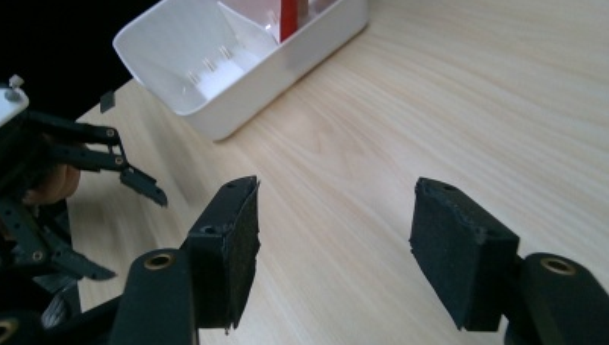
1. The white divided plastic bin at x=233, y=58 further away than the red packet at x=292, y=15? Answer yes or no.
yes
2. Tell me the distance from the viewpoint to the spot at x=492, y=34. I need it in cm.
28.4 cm
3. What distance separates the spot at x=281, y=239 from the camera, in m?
0.243 m
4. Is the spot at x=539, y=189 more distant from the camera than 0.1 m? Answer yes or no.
yes
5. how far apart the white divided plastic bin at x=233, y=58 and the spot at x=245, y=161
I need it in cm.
17.0 cm
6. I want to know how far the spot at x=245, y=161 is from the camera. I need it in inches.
12.0 in
